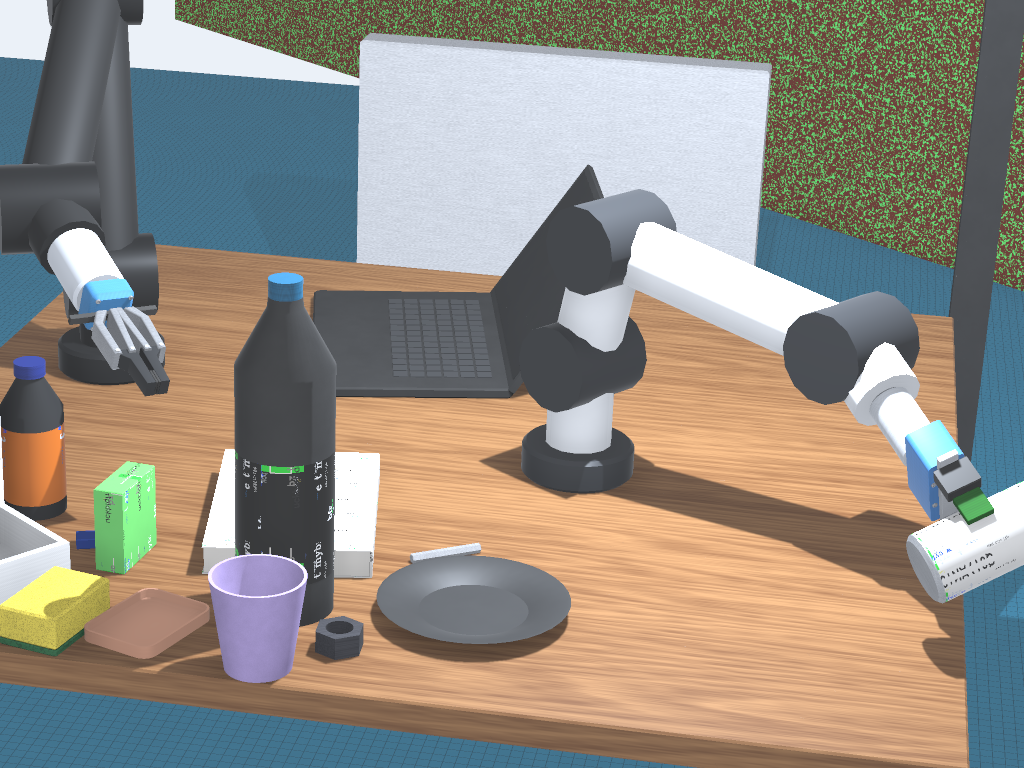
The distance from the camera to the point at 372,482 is 223 centimetres.
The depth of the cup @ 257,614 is 187 centimetres.
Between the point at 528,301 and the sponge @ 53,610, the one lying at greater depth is the point at 528,301.
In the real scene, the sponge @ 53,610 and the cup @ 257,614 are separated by 19 centimetres, point to point.
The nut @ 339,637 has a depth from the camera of 194 centimetres.
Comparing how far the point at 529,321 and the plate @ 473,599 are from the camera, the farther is the point at 529,321.
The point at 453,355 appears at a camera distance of 261 centimetres.
